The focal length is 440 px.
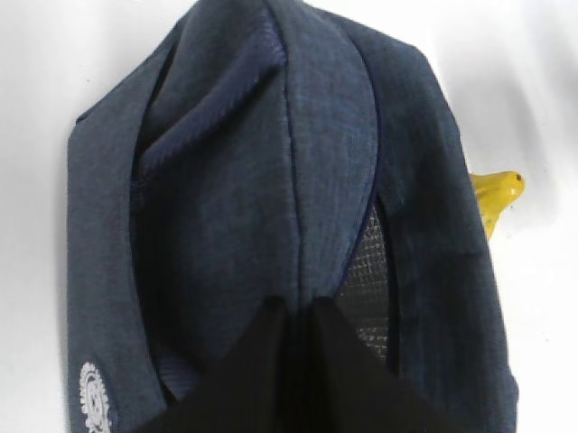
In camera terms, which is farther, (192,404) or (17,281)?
(17,281)

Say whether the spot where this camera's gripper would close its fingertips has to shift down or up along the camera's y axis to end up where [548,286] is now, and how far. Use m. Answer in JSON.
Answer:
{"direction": "down", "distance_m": 0.054}

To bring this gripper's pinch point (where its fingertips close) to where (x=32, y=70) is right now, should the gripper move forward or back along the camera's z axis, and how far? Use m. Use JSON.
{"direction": "forward", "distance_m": 0.199}

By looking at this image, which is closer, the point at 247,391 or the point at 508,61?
the point at 247,391

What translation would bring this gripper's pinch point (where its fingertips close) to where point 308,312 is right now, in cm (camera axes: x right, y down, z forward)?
(0.2, -0.9, -1.3)

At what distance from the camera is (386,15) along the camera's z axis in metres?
0.473

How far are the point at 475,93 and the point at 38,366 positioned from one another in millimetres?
480

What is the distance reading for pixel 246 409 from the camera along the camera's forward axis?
0.218ft

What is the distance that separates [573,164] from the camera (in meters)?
0.538

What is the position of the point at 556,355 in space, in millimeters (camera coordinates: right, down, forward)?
(272, 156, 454)

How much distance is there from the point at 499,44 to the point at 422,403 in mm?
563

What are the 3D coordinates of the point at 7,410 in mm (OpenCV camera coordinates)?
(-167, 125, 266)

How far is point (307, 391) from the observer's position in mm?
100

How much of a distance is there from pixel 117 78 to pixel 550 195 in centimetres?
46.7

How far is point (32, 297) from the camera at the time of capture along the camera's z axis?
0.285m

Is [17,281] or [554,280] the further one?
[554,280]

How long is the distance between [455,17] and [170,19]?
331 millimetres

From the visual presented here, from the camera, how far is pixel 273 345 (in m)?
0.089

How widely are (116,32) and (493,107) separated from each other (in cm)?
39.8

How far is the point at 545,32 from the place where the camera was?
0.579 m

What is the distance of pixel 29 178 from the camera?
301mm

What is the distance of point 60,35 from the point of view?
333mm

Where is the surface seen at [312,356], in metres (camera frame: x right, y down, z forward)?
(0.005, 0.033, 0.096)

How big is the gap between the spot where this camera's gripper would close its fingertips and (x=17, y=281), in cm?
24.0

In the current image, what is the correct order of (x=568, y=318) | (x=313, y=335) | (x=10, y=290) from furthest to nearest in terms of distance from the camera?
1. (x=568, y=318)
2. (x=10, y=290)
3. (x=313, y=335)

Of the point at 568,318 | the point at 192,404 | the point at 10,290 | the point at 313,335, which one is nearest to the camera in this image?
the point at 192,404

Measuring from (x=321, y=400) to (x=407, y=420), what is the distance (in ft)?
0.066
